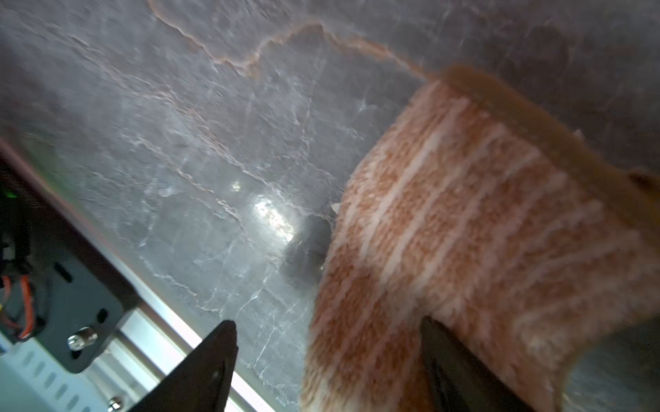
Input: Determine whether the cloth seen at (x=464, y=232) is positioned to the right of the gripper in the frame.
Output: Yep
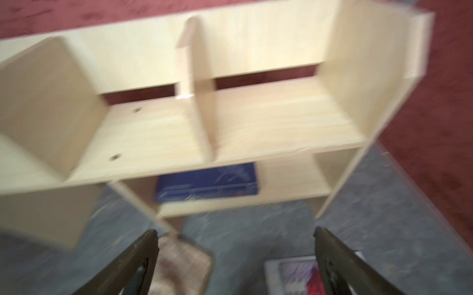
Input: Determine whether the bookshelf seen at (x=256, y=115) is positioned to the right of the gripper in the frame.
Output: Yep
